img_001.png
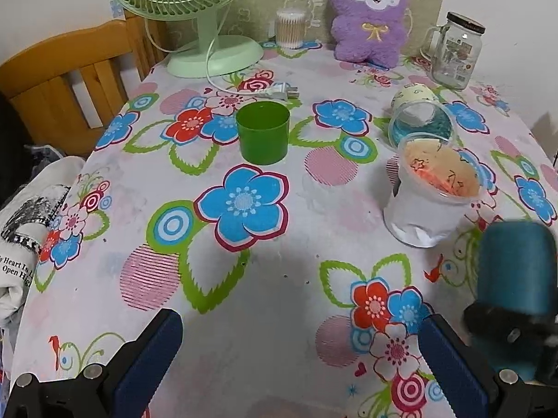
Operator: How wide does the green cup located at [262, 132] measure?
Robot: 4.8 centimetres
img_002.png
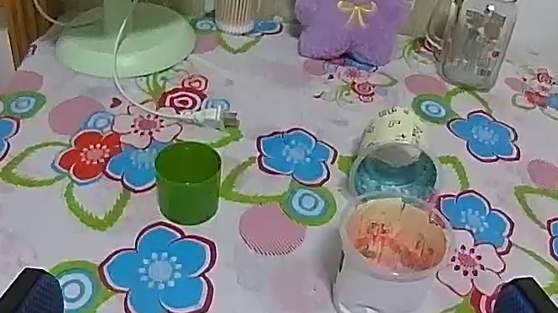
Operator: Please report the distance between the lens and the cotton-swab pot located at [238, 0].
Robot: 65.4 centimetres
